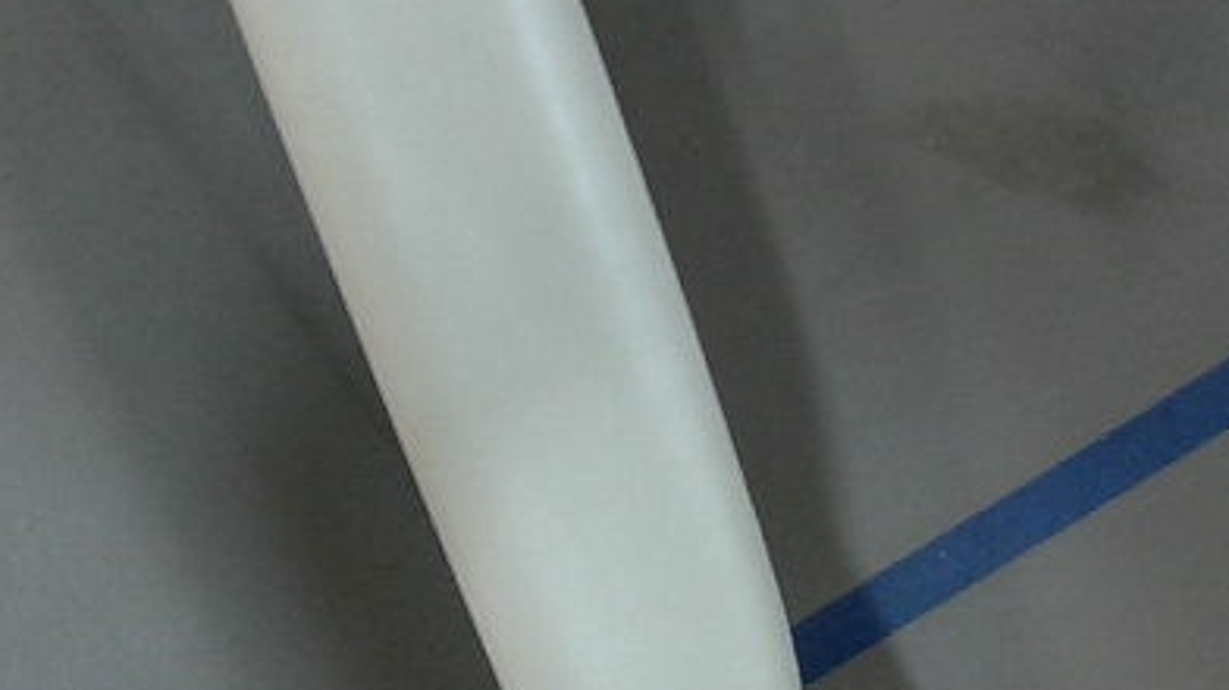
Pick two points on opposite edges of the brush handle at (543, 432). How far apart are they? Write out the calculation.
Real size ≈ 3.9 cm
Edge pixels: (414, 481), (708, 371)
Apparent size = sqrt((708 - 414)^2 + (481 - 371)^2) = 314 px
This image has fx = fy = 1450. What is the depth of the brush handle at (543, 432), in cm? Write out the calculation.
Distance from the camera = focal length * real size / apparent size = 1450 * 3.9 / 314 = 18.0 cm
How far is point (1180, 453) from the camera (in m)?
0.23
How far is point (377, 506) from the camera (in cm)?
23.5
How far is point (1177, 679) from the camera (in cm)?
24.0
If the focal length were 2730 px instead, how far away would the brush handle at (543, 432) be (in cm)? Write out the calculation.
Distance from the camera = focal length * real size / apparent size = 2730 * 3.9 / 314 = 33.9 cm
